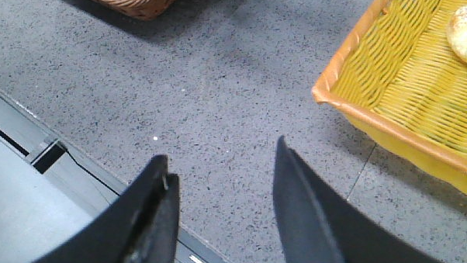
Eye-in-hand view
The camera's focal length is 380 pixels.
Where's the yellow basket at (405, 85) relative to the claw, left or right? Right
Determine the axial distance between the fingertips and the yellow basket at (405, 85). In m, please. 0.246 metres
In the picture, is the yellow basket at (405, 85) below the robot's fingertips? No
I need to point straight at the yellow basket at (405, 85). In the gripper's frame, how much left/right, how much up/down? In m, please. Right: 0.176 metres / down: 0.068 metres
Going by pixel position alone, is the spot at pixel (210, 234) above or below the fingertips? Below
